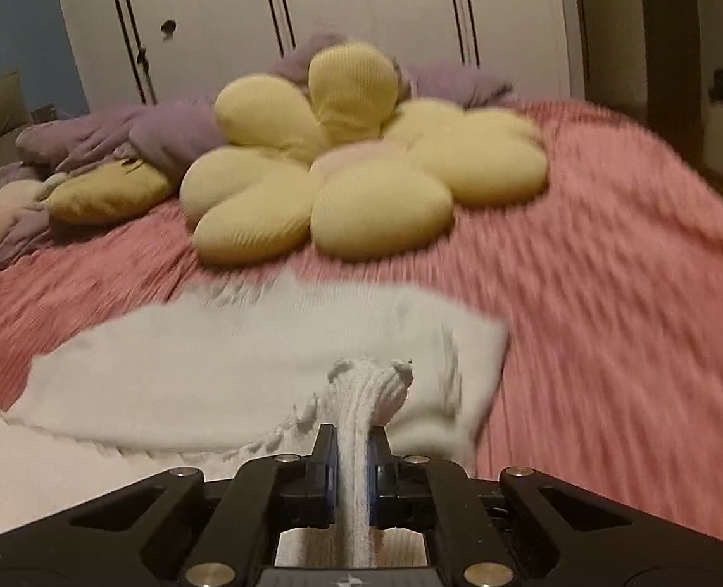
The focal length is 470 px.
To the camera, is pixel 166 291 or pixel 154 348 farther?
pixel 166 291

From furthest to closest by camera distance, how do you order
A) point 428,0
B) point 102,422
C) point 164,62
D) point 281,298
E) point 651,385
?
point 164,62
point 428,0
point 281,298
point 102,422
point 651,385

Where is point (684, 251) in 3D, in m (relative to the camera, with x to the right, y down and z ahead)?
(0.309, -0.046, 0.374)

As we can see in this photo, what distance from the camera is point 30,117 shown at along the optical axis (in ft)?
5.484

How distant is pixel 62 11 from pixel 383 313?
9.292ft

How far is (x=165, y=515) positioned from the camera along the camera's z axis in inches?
2.65

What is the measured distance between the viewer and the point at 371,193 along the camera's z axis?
49.4 cm

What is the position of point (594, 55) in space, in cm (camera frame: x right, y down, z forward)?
(182.9, -190.7, 305.8)

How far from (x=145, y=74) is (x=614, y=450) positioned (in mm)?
2592

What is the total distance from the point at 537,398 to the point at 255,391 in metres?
0.197

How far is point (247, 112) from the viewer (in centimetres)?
68.8

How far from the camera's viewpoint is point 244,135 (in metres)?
0.695

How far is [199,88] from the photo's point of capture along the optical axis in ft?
6.994

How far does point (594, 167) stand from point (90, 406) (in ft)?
2.157

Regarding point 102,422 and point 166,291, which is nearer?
point 102,422

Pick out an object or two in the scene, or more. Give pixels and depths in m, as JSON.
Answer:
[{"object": "yellow flower cushion", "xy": [348, 176], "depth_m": 0.537}]

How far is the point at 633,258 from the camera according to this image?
0.379 meters

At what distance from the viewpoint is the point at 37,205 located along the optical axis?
2.974ft
